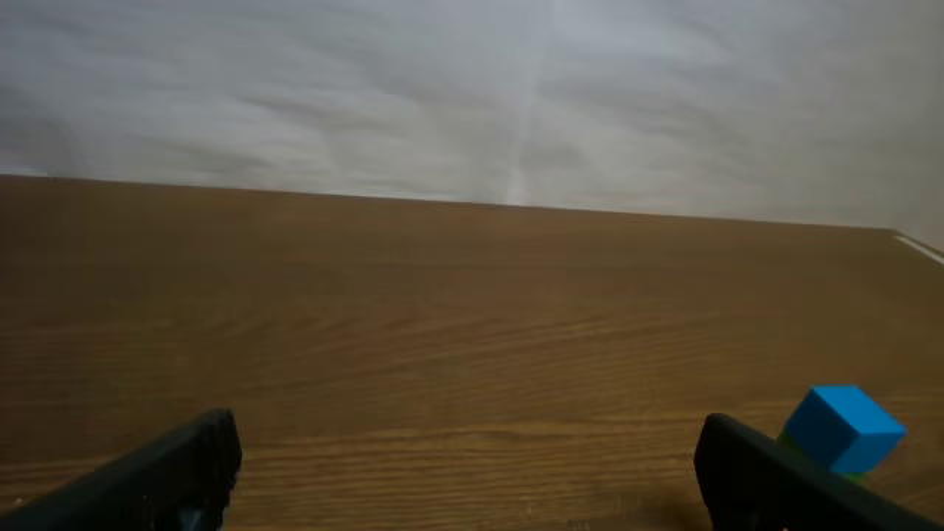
Query: How far past the fingertips, in the pointing direction, is the blue block?
1) 6.8 centimetres 2) 10.5 centimetres
Result: 2) 10.5 centimetres
Query: How far do I need to slide sideways to line up with the blue block?
1) 17.2 centimetres to the left 2) 17.2 centimetres to the right
Result: 2) 17.2 centimetres to the right
